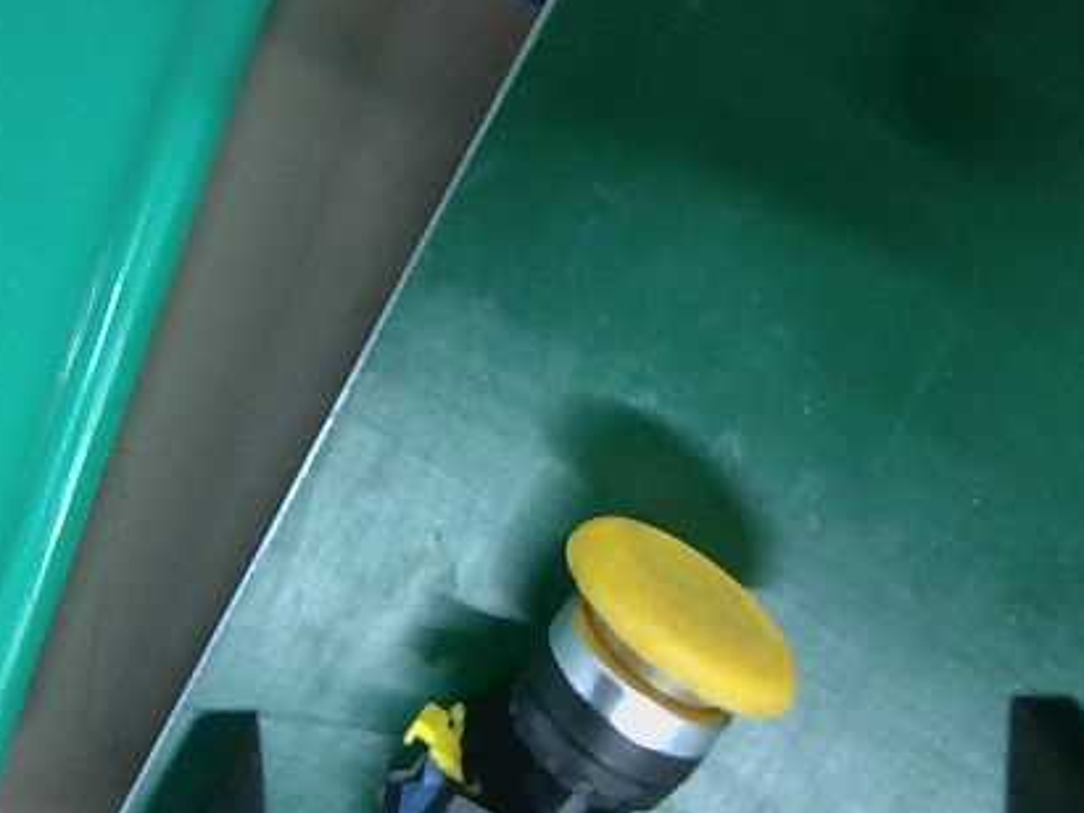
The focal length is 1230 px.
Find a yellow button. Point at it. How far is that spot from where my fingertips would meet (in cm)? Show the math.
Where the fingertips would meet: at (625, 730), depth ≈ 16.0 cm
Yellow button: at (655, 592), depth ≈ 17.9 cm
Forward = object depth - fingertip depth = 17.9 - 16.0 = 1.9 cm
Right of the fingertips ≈ 0.6 cm
Down from the fingertips ≈ -1.3 cm
Straight-line distance = sqrt(forward^2 + right^2 + down^2) = sqrt(1.9^2 + 0.6^2 + (-1.3)^2) = 2.4 cm
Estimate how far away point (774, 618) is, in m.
0.194
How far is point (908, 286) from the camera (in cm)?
18.6
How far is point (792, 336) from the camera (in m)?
0.188
